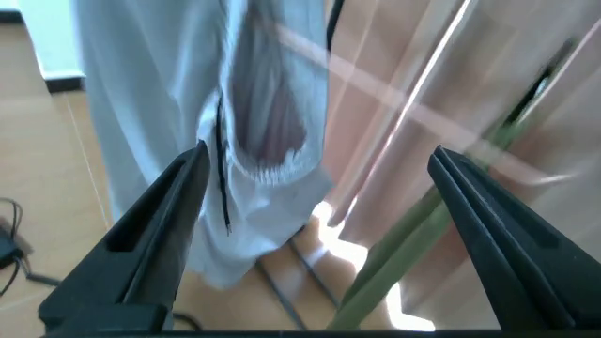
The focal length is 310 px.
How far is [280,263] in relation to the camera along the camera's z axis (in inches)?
42.57

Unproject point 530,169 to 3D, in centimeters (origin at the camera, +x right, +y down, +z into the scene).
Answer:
(46.8, 0.4, 61.1)

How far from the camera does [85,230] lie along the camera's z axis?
1.056 metres

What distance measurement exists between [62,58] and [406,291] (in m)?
1.887

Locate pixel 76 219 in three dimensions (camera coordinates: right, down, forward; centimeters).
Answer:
(-78.5, 18.3, 107.6)

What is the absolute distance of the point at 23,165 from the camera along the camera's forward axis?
1.179 meters

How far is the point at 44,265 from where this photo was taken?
0.957 m

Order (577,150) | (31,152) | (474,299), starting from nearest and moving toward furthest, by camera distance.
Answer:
(577,150)
(474,299)
(31,152)

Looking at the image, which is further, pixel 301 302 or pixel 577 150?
pixel 301 302

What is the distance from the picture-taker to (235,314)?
0.955m

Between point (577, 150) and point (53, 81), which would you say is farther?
point (53, 81)

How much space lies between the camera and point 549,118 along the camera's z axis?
0.552m

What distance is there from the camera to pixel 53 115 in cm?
137.1

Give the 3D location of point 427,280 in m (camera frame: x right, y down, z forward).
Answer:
(0.402, 0.349, 0.942)

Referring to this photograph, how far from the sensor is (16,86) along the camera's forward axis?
144.1 cm

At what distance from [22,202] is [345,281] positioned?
118.2 cm

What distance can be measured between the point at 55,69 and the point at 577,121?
2.009 metres

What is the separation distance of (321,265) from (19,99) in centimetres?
154.8

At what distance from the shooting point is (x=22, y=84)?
146.1cm

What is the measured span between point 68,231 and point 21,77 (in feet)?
3.209

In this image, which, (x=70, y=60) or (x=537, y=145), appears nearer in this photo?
(x=537, y=145)

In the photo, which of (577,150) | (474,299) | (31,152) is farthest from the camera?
(31,152)

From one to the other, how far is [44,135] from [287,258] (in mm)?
1155
